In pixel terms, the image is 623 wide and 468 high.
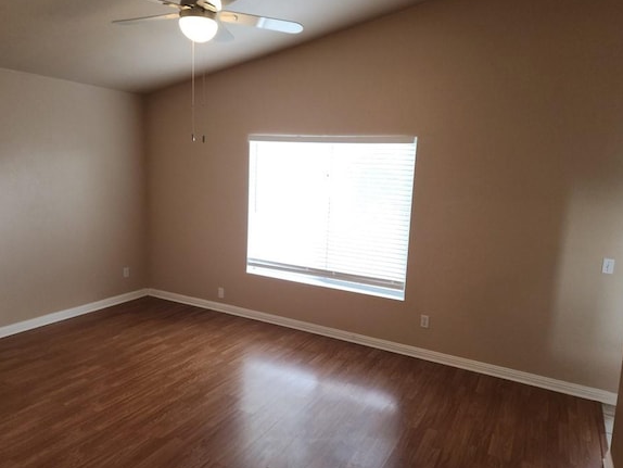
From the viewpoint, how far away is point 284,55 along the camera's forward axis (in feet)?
13.5

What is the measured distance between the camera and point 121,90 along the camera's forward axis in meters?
4.72

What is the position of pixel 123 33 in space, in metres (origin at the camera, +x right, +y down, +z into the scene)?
(-1.49, -1.59, 3.18)

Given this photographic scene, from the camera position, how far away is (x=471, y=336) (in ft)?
11.7

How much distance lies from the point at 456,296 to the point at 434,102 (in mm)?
1721

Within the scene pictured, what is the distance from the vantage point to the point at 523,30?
3150 millimetres

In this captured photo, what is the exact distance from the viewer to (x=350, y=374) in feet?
11.3

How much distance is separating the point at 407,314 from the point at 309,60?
266 centimetres

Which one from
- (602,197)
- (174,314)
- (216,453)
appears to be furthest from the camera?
(174,314)

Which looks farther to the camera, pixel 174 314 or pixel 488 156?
pixel 174 314

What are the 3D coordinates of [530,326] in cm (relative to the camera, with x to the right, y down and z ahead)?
(181, 76, 334)

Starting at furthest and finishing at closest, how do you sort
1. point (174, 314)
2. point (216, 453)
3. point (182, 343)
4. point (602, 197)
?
point (174, 314) → point (182, 343) → point (602, 197) → point (216, 453)

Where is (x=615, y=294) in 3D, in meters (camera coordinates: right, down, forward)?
(2.30, 0.46, 3.05)

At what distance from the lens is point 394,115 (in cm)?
368

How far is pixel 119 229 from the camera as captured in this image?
4.94m

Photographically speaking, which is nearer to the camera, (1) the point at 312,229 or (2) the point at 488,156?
(2) the point at 488,156

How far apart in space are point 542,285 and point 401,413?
1550 mm

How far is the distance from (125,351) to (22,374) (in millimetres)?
767

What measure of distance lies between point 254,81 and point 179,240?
2129mm

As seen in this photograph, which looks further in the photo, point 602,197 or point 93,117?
point 93,117

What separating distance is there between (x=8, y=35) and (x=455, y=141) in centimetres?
360

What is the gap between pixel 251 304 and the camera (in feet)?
15.3

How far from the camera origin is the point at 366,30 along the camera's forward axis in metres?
3.72
